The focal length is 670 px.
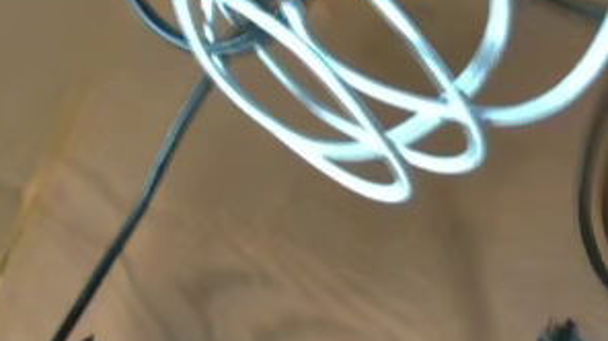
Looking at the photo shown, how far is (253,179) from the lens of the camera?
469 mm

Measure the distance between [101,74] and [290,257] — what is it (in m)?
0.543

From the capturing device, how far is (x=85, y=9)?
0.861 m

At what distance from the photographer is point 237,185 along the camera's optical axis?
483mm

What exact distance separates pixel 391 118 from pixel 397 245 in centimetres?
7.8

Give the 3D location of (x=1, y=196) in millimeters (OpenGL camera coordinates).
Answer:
(-391, -33, -855)

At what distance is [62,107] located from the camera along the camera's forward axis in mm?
874

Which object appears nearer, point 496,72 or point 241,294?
point 496,72

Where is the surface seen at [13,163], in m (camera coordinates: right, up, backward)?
(-0.375, 0.009, -0.854)

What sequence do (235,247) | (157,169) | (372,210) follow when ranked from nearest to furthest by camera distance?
(372,210), (235,247), (157,169)

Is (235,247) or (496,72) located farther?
(235,247)

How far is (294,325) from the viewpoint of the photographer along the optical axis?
0.378 meters

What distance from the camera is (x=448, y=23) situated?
0.368m

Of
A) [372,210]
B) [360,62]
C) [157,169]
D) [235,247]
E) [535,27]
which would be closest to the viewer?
[535,27]

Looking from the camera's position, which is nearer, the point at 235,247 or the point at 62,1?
the point at 235,247

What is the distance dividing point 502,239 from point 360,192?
88 millimetres

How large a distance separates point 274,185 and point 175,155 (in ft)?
0.561

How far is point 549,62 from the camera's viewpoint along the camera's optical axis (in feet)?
0.999

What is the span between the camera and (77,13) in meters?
0.858

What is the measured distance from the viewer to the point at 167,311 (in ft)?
1.627

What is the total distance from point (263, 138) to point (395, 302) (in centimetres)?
19.2

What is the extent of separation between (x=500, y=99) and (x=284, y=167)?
0.166 meters

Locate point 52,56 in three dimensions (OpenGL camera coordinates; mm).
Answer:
(-323, 146, -851)
